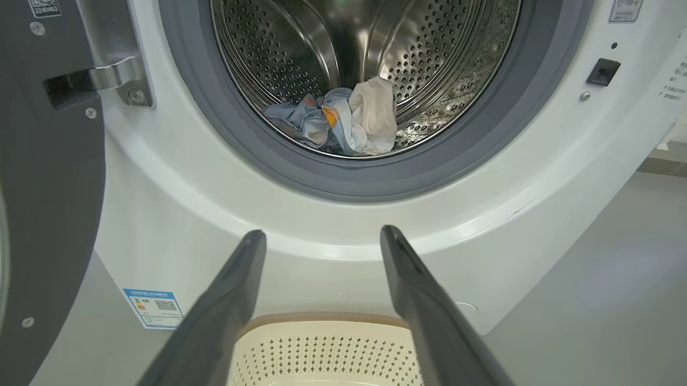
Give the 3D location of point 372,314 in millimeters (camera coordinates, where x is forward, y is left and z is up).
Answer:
(379, -36, -157)

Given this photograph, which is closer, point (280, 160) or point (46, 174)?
point (46, 174)

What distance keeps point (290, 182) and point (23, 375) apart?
0.747 ft

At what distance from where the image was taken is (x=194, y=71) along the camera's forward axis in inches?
7.86

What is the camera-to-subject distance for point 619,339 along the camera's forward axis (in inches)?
21.03

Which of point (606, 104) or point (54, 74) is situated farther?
point (606, 104)

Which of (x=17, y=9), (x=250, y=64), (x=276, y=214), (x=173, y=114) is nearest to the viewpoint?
(x=17, y=9)

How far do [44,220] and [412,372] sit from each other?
416 millimetres

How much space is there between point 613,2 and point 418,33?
308mm

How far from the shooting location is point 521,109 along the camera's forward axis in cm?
25.1

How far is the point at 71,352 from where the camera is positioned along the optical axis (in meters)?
0.38

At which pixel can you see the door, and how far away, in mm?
(31, 185), 142 mm

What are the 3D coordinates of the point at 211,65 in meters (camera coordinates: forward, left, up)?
(0.201, 0.096, 0.093)

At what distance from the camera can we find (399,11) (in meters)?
0.45

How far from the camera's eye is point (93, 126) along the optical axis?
17.2 centimetres

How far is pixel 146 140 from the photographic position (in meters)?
0.23

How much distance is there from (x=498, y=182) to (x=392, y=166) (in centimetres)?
10.9

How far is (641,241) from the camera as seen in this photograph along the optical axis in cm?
76.6
